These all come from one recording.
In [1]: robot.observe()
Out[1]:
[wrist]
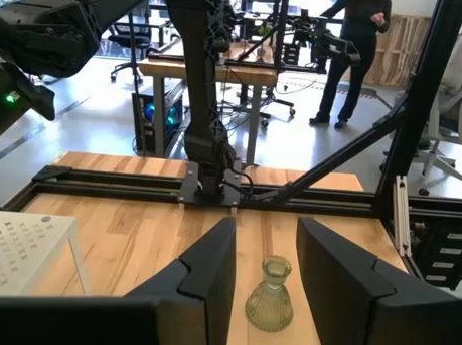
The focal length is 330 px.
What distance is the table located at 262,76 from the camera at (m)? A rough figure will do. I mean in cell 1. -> Estimated at 1.87 m.
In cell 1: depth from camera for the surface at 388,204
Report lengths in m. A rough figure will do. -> The depth is 0.68 m.
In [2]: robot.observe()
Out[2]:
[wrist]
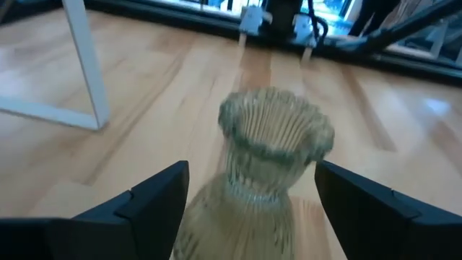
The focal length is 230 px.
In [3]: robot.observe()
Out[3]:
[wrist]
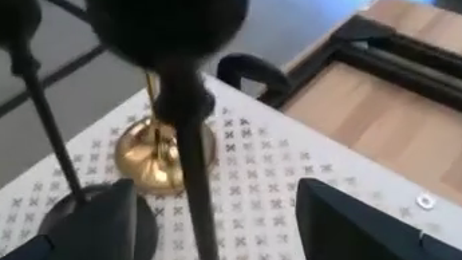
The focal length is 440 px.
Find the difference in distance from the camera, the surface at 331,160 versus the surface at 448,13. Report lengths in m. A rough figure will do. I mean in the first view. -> It's 0.16 m deeper.
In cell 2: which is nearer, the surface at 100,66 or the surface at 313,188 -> The surface at 313,188 is the nearer one.
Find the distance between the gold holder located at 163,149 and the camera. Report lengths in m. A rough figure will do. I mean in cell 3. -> Around 0.27 m.
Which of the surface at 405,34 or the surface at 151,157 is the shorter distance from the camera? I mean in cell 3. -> Going with the surface at 151,157.
